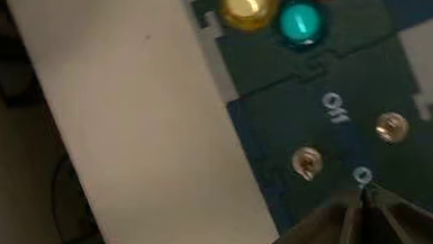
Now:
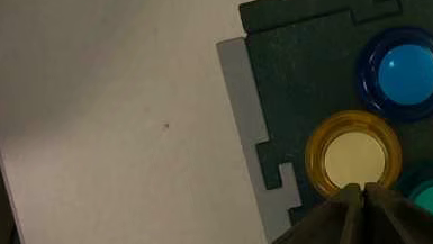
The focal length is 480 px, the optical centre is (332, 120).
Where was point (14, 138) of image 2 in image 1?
[49, 59]
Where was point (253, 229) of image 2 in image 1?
[218, 100]
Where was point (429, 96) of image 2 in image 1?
out of view
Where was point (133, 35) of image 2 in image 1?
out of view
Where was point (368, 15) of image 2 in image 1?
out of view
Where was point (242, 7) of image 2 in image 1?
out of view
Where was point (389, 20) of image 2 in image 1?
out of view
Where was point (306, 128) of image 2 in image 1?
out of view
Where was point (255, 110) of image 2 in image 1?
out of view
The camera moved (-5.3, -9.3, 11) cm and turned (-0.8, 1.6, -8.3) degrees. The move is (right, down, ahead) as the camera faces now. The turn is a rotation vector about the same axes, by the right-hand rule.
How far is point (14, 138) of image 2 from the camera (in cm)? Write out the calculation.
Same point in image 1: (49, 59)
Lens distortion: small
Corrected for the turn = (49, 59) rotated by (0.8, -1.6, 8.3) degrees = (43, 9)
Shift in y = 9 - 138 = -129 px
Pixels from centre = 9 - 120 = -111 px
Depth = (focal length * move down - pixels from centre * move ahead) / shift = (480 * (-9.3) - (-111) * 11) / (-129) = (-4464 - (-1221)) / (-129) = -3243 / (-129) = 25.1 cm
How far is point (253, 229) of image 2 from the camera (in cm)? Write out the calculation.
Same point in image 1: (218, 100)
Lens distortion: small
Corrected for the turn = (218, 100) rotated by (0.8, -1.6, 8.3) degrees = (208, 76)
Shift in y = 76 - 229 = -153 px
Pixels from centre = 76 - 120 = -44 px
Depth = (focal length * move down - pixels from centre * move ahead) / shift = (480 * (-9.3) - (-44) * 11) / (-153) = (-4464 - (-484)) / (-153) = -3980 / (-153) = 26.0 cm
